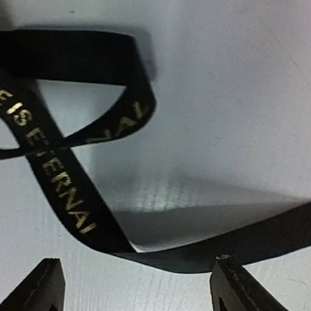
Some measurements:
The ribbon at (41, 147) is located 0.077 meters from the end effector's fingertips.
